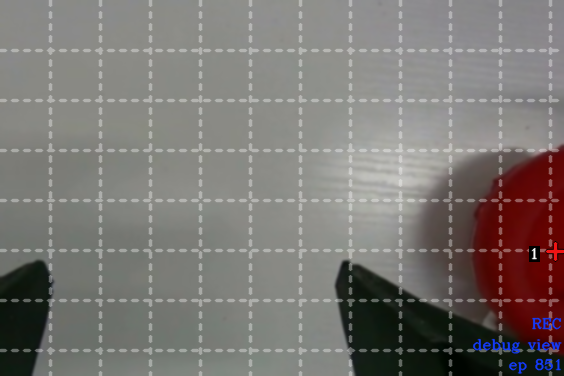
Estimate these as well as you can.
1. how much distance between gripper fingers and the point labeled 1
0.186 m
